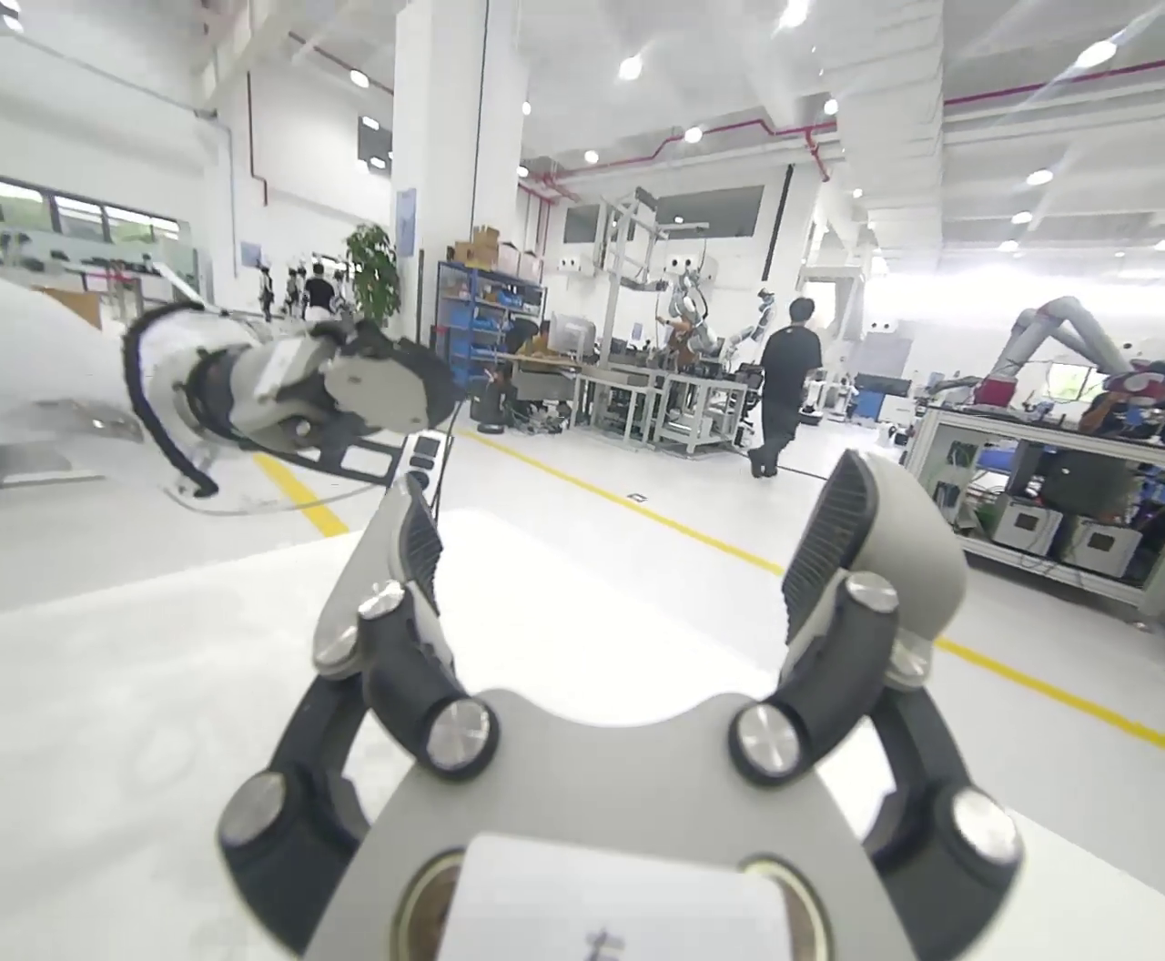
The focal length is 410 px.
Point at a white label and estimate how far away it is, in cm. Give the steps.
Position in the image: (528, 899)
Opposite edges: (454, 897), (782, 897)
Span in the image = 782 - 454 = 328 px
Physical span ~ 3.4 cm
Depth = focal length * physical span / span in the image = 410 * 3.4 / 328 = 4.2 cm
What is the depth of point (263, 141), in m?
5.35
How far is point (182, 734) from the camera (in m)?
0.27
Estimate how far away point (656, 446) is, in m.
4.17
